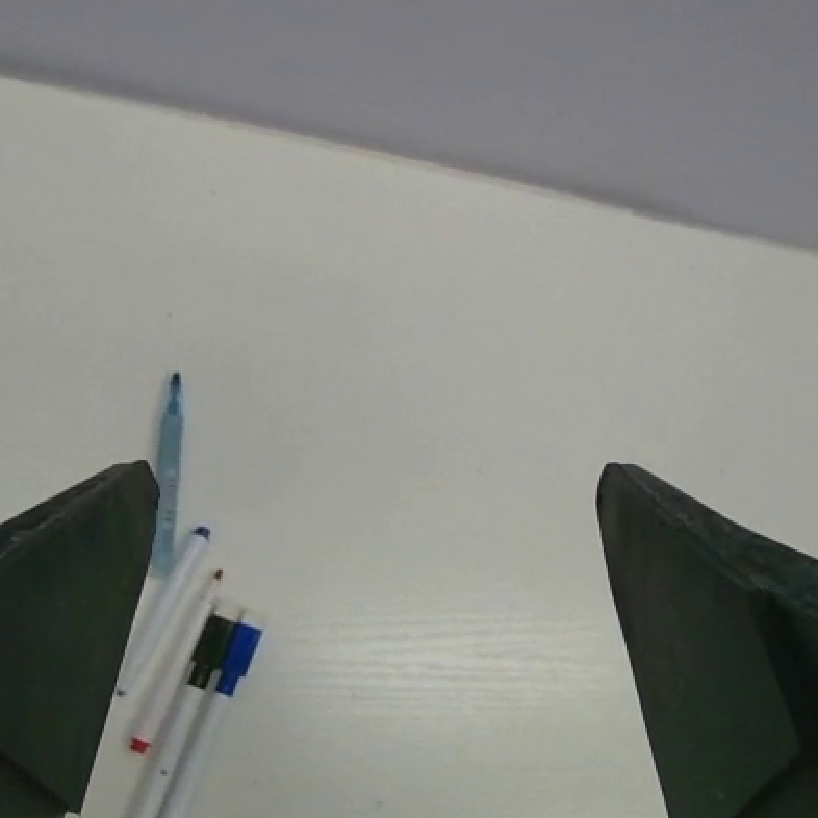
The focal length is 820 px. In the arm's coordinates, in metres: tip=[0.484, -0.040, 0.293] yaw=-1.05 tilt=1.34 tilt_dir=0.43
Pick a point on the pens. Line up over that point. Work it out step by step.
Pens: at (171, 588)
Going straight down, the gripper lands at: (182, 653)
Error right in the image ≈ -0.008 m
Error up in the image ≈ 0.030 m
Image right, in the arm's axes = (cos(yaw), sin(yaw)) = (cos(-1.05), sin(-1.05)) = (0.498, -0.867)
Image up, in the arm's axes = (-sin(yaw), cos(yaw)) = (0.867, 0.498)
Move = error right × image right + error up × image up = -0.008 × (0.498, -0.867) + 0.030 × (0.867, 0.498) = (0.022, 0.022) m
New position = tip + move = (0.484, -0.040) + (0.022, 0.022) = (0.506, -0.018) m
Length of the move = √(0.022² + 0.022²) = 0.031 m
Lined up before the move (within 0.02 m)? 0.031 ≥ 0.02, so no
